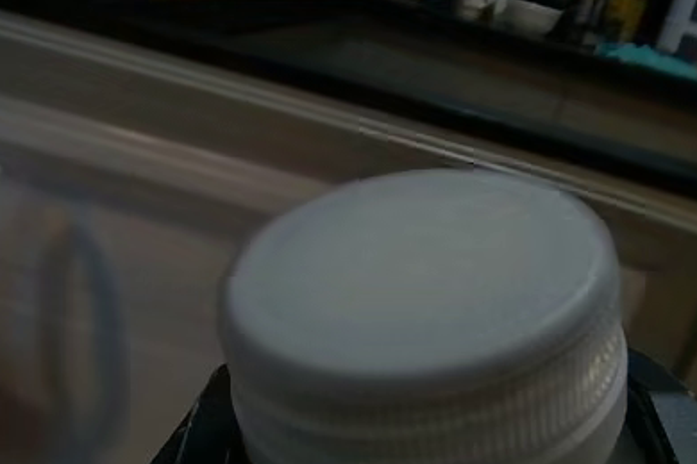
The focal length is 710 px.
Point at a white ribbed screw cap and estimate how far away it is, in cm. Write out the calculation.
Location: (420, 320)
Edges: (225, 353), (618, 317)
Span in pixels = sqrt((618 - 225)**2 + (353 - 317)**2) = 395 px
Physical span ~ 3.8 cm
Depth = focal length * physical span / span in pixels = 710 * 3.8 / 395 = 6.8 cm
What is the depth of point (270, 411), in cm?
6.6
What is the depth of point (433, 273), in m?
0.068
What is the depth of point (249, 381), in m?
0.067
